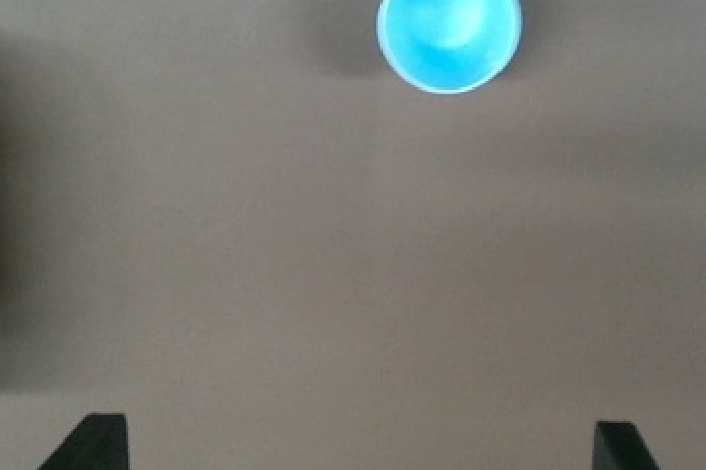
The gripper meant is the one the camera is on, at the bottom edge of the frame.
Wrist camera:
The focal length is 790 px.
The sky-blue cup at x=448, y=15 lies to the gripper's right.
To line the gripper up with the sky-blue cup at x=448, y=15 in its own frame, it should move 3.3 cm to the right and 12.8 cm up.
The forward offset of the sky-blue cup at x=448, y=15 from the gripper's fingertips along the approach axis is 35.3 cm.
